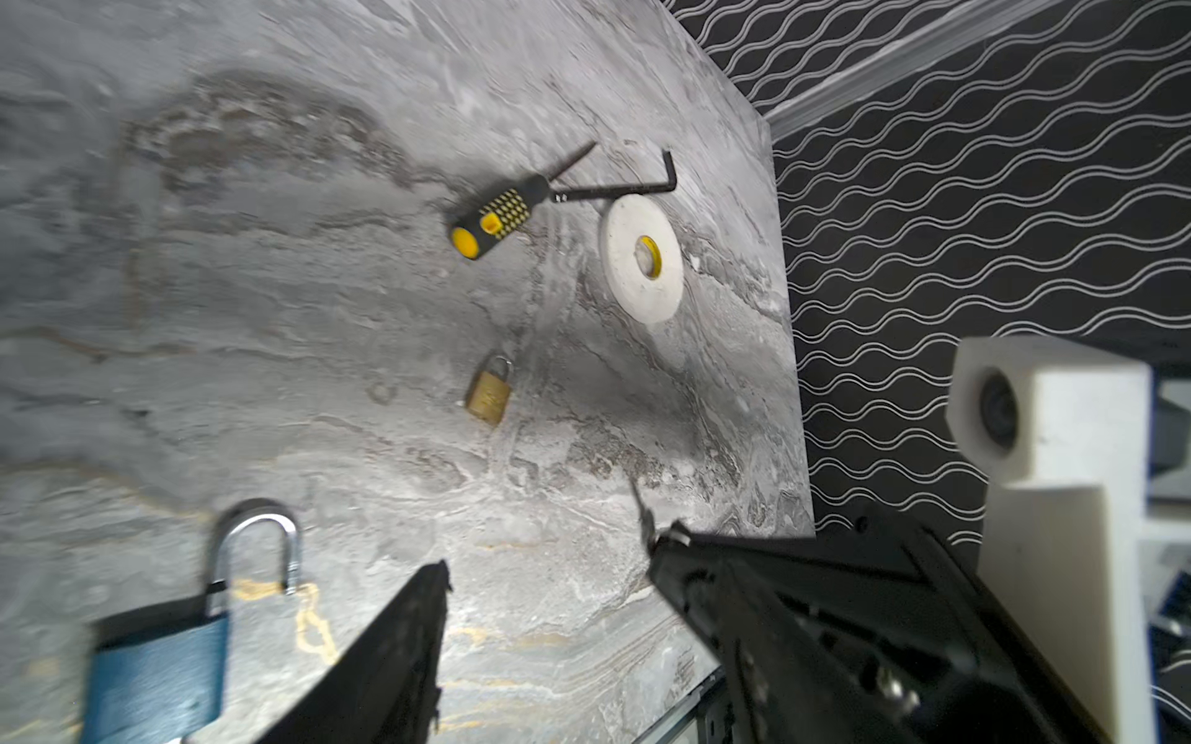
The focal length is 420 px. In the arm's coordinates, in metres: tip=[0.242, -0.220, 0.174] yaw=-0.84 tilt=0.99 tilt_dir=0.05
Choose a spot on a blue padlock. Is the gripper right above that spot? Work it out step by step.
Blue padlock: pixel (155, 688)
Spot straight below the gripper: (349, 519)
Error right in the image ~ -0.060 m
Error up in the image ~ -0.047 m
Image right, in the arm's axes = (cos(yaw), sin(yaw)) = (cos(-0.84), sin(-0.84)) = (0.667, -0.745)
Image up, in the arm's axes = (-sin(yaw), cos(yaw)) = (0.745, 0.667)
Move = error right * image right + error up * image up = -0.060 * (0.667, -0.745) + (-0.047) * (0.745, 0.667) = (-0.075, 0.013) m
New position = tip + move = (0.242, -0.220) + (-0.075, 0.013) = (0.167, -0.207) m
Distance to move = sqrt((-0.075)**2 + 0.013**2) = 0.076 m
Lined up (within 0.02 m)? 0.076 >= 0.02, so no
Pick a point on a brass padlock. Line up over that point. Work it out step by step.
Brass padlock: pixel (490, 394)
Spot straight below the gripper: (349, 519)
Error right in the image ~ 0.069 m
Error up in the image ~ 0.064 m
Image right, in the arm's axes = (cos(yaw), sin(yaw)) = (cos(-0.84), sin(-0.84)) = (0.667, -0.745)
Image up, in the arm's axes = (-sin(yaw), cos(yaw)) = (0.745, 0.667)
Move = error right * image right + error up * image up = 0.069 * (0.667, -0.745) + 0.064 * (0.745, 0.667) = (0.094, -0.009) m
New position = tip + move = (0.242, -0.220) + (0.094, -0.009) = (0.336, -0.229) m
Distance to move = sqrt(0.094**2 + (-0.009)**2) = 0.094 m
Lined up to begin with (within 0.02 m)? 0.094 >= 0.02, so no
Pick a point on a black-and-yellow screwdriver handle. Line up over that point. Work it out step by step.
Black-and-yellow screwdriver handle: pixel (486, 225)
Spot straight below the gripper: (349, 519)
Error right in the image ~ 0.047 m
Error up in the image ~ 0.156 m
Image right, in the arm's axes = (cos(yaw), sin(yaw)) = (cos(-0.84), sin(-0.84)) = (0.667, -0.745)
Image up, in the arm's axes = (-sin(yaw), cos(yaw)) = (0.745, 0.667)
Move = error right * image right + error up * image up = 0.047 * (0.667, -0.745) + 0.156 * (0.745, 0.667) = (0.148, 0.069) m
New position = tip + move = (0.242, -0.220) + (0.148, 0.069) = (0.390, -0.151) m
Distance to move = sqrt(0.148**2 + 0.069**2) = 0.163 m
Lined up to begin with (within 0.02 m)? 0.163 >= 0.02, so no
